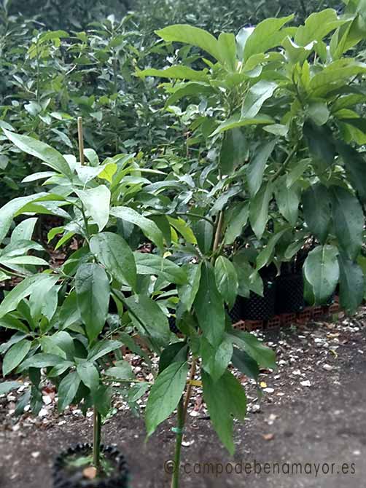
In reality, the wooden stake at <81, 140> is 0.01m wide.
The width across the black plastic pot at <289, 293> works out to 0.19m.
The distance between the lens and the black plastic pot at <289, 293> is 3.75m.
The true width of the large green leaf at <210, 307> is 0.06m.
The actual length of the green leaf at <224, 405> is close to 0.18m.
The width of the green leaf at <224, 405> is 0.09m.
